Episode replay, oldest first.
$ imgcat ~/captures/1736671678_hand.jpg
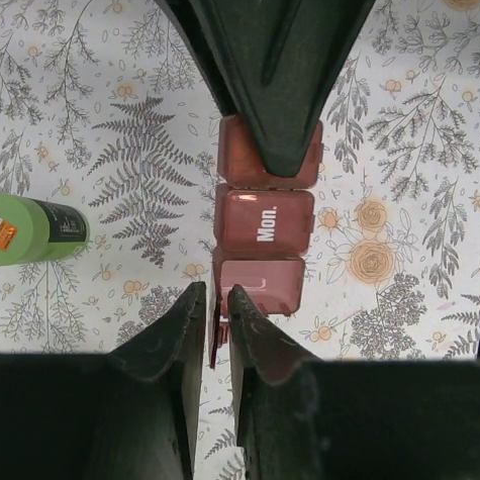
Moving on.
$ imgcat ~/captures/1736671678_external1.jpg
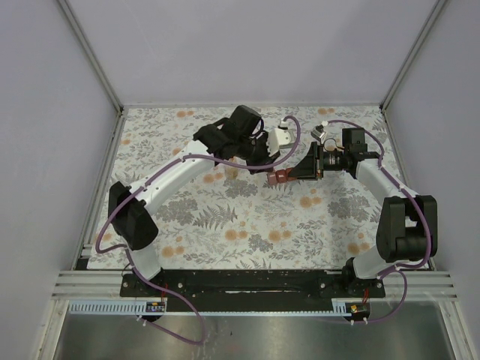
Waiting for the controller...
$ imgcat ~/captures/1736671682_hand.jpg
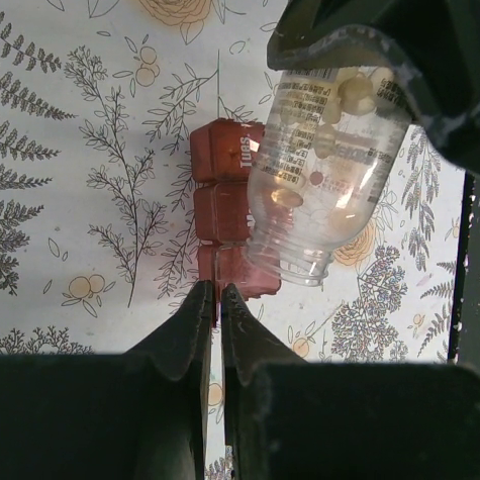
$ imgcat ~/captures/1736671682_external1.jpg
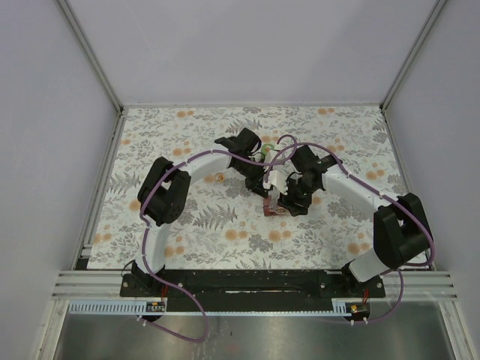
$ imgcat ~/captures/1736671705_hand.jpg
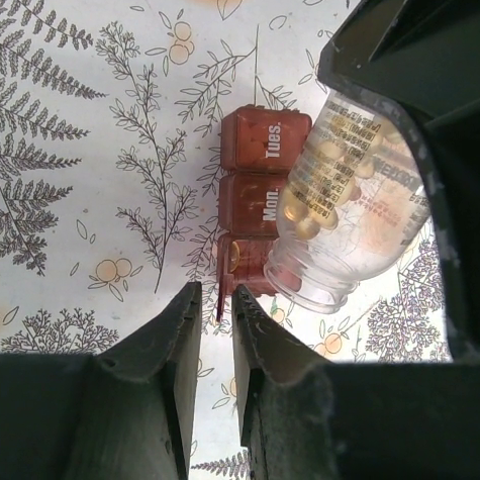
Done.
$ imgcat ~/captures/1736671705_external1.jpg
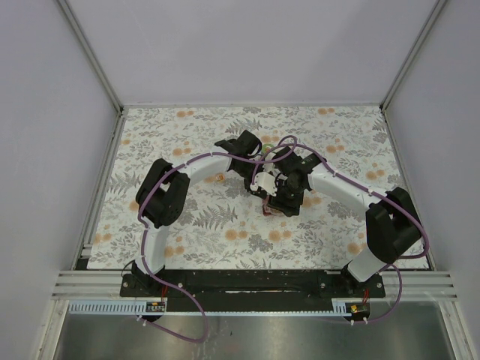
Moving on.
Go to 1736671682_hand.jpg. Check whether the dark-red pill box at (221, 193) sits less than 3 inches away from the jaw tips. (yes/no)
Yes.

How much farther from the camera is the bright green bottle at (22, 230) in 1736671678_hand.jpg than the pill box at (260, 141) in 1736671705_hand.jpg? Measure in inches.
3.8 inches.

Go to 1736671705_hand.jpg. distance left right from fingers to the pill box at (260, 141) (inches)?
Right by 0.7 inches.

